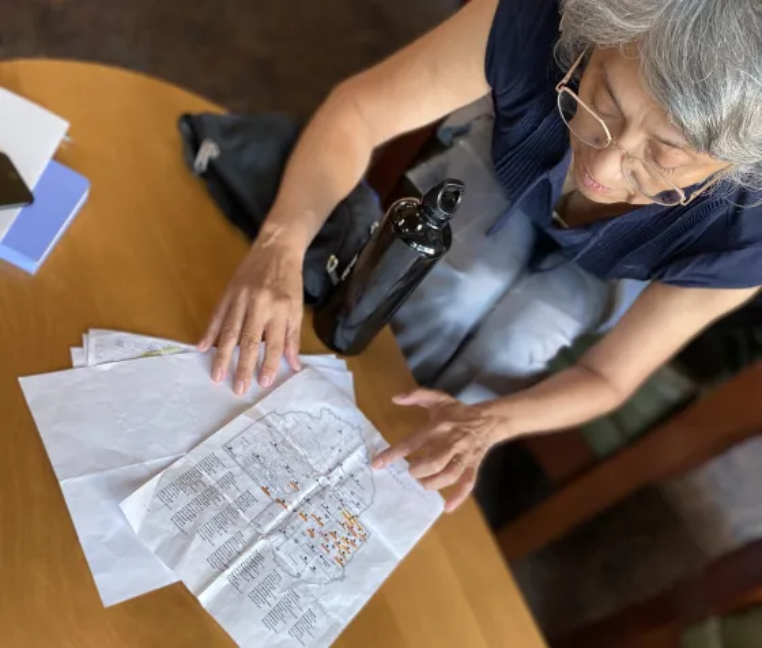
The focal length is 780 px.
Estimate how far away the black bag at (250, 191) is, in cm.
97.6
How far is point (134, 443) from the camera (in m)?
0.760
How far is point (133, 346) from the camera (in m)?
0.820
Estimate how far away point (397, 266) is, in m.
0.826
